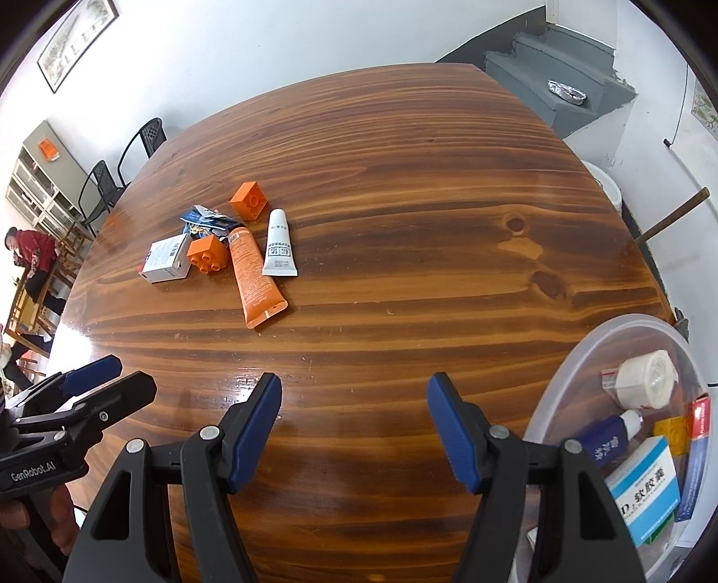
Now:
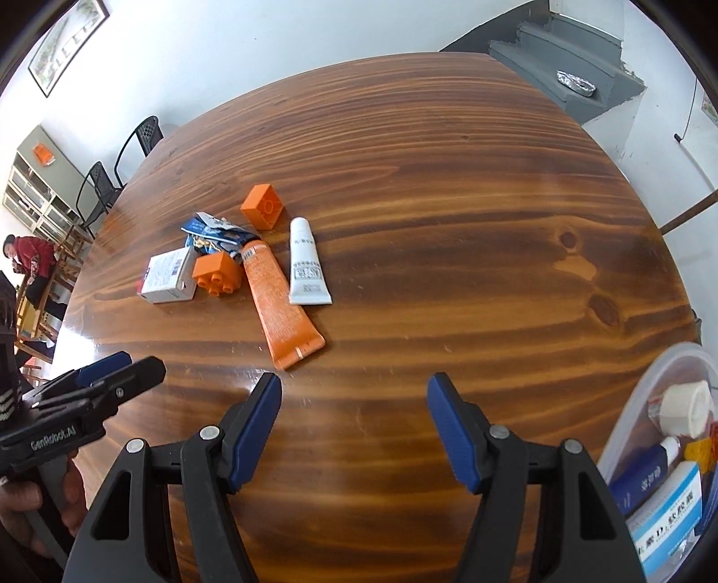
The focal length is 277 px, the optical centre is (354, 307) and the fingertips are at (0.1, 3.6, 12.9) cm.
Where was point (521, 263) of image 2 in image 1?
[465, 243]
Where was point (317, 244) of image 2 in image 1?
[290, 230]
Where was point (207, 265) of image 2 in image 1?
[199, 246]
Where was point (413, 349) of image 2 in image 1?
[359, 312]
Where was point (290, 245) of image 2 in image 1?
[268, 230]
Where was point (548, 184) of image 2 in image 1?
[503, 178]
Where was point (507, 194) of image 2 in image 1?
[461, 188]
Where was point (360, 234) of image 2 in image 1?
[327, 222]
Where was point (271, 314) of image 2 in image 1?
[247, 284]
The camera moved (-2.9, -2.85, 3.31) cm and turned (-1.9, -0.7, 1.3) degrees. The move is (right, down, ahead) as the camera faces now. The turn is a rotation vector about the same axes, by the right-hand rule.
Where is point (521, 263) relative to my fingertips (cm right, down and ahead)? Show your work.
Same point in image 1: (465, 243)
Lens distortion: too large to triangulate
Estimated depth ~ 17.0 cm
Right of the camera ~ 11.9 cm
Down from the camera ~ -3.2 cm
From the fingertips = (right, down, depth) - fingertips = (11.9, -3.2, 17.0) - (0.1, 3.6, 12.9) = (11.8, -6.8, 4.1) cm
If I closed now, would that point be between the fingertips? no
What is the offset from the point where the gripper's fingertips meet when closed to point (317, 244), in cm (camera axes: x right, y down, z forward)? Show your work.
Same point in image 1: (290, 230)
Lens distortion: too large to triangulate
Estimated depth ~ 21.7 cm
Right of the camera = (x - centre x) * depth / focal length = (317 - 354) * 21.7 / 277 = -2.9 cm
Down from the camera = (y - centre y) * depth / focal length = (244 - 307) * 21.7 / 277 = -4.9 cm
From the fingertips = (right, down, depth) - fingertips = (-2.9, -4.9, 21.7) - (0.1, 3.6, 12.9) = (-3.0, -8.5, 8.8) cm
If I closed now, would that point be between the fingertips? no
